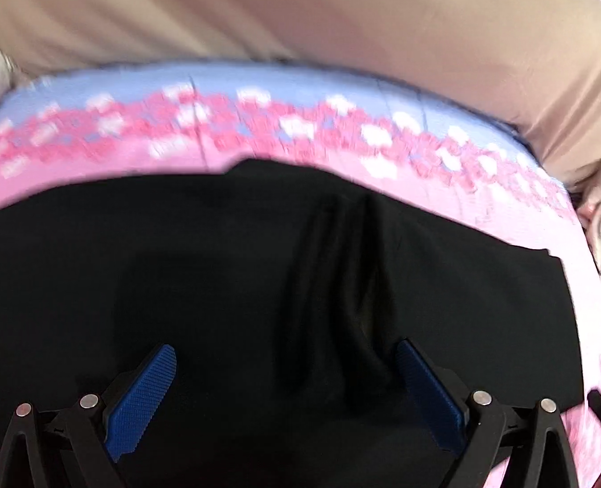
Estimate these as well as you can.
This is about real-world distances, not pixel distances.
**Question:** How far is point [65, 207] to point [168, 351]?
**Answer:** Approximately 12.5 centimeters.

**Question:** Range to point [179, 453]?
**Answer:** It's about 8.8 centimeters away.

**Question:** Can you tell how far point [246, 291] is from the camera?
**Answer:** I'd say 13.1 centimeters.

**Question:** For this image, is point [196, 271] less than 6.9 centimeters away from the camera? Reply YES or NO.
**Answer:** NO.

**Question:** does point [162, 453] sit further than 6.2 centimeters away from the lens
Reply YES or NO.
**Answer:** YES.

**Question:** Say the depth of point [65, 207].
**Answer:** It's about 13.0 centimeters away.

